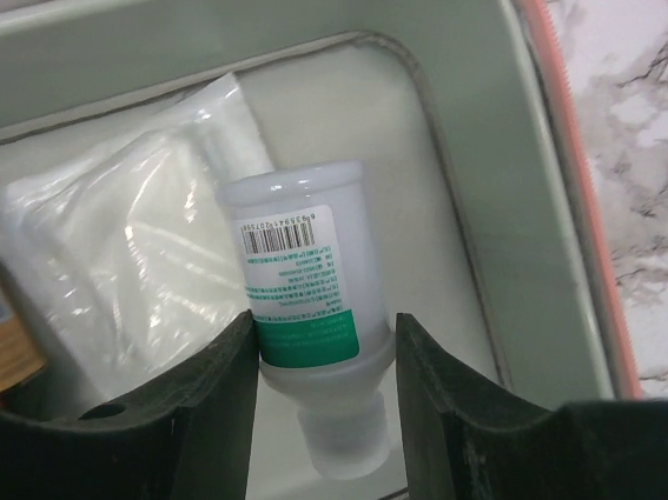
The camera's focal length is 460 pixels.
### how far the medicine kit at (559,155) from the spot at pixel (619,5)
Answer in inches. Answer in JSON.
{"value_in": 5.9}

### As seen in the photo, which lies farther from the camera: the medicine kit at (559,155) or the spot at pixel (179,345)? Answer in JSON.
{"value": "spot at pixel (179,345)"}

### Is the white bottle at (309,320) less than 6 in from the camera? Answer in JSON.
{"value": true}

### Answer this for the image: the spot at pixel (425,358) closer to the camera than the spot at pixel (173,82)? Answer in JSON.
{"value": true}

